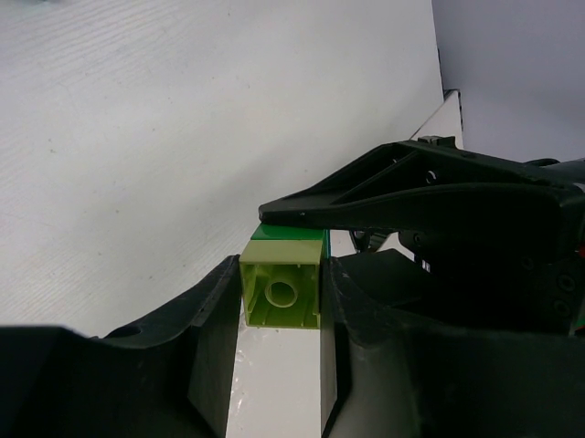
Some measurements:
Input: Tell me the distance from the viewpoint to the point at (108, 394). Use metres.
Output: ~0.049 metres
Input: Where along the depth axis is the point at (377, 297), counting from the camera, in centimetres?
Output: ~16.2 centimetres
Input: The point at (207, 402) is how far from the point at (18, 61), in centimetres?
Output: ~27.5 centimetres
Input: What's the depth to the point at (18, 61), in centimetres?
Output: ~24.3 centimetres
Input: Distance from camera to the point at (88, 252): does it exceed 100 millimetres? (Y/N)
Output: Y
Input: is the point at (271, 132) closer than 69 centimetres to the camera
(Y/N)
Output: Y
